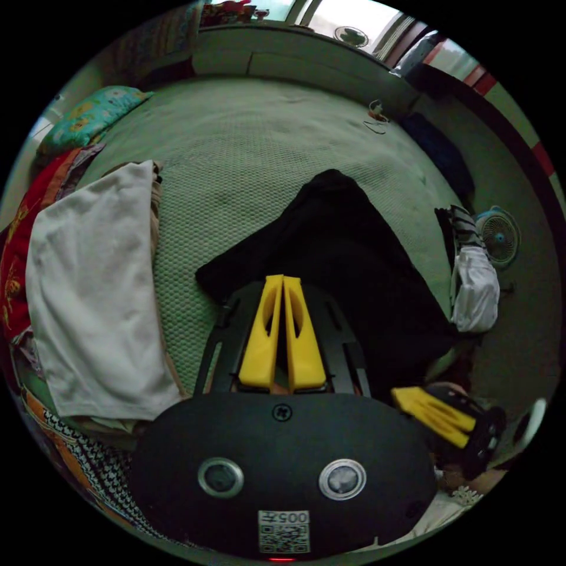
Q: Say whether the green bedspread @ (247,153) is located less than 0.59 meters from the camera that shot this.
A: Yes
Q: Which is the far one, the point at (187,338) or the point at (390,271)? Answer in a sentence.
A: In terms of distance to the camera, between the point at (187,338) and the point at (390,271) the larger belongs to the point at (390,271).
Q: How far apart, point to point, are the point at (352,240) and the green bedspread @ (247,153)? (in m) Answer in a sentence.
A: The segment joining the point at (352,240) and the green bedspread @ (247,153) has a length of 0.323 meters.
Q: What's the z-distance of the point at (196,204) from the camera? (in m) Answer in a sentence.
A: The scene depth at the point at (196,204) is 0.260 meters.
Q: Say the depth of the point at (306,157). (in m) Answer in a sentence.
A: From the lens, the point at (306,157) is about 0.362 meters away.
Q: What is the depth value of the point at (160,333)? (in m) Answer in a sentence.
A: The camera sees the point at (160,333) at a depth of 0.185 meters.
